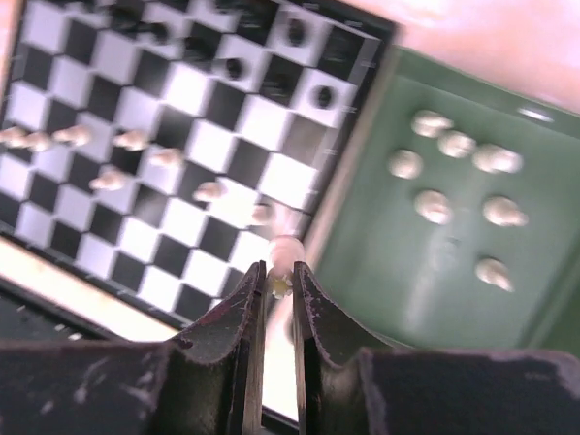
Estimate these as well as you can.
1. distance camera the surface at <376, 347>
The camera's distance to the surface at <376, 347> comes out to 7.1 cm.
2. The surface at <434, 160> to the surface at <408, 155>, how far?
As the crow flies, the surface at <434, 160> to the surface at <408, 155> is 2.0 cm.
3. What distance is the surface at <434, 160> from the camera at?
By my estimate, the surface at <434, 160> is 27.1 cm from the camera.
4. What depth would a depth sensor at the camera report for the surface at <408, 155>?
By my estimate, the surface at <408, 155> is 26.7 cm from the camera.
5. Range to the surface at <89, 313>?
Relative to the camera, the surface at <89, 313> sits at a depth of 35.6 cm.
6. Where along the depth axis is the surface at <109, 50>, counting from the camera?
Relative to the camera, the surface at <109, 50> sits at a depth of 28.6 cm.
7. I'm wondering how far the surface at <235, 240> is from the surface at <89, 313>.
The distance separating the surface at <89, 313> and the surface at <235, 240> is roughly 17.4 cm.
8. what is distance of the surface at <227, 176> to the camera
The surface at <227, 176> appears at a camera distance of 28.7 cm.
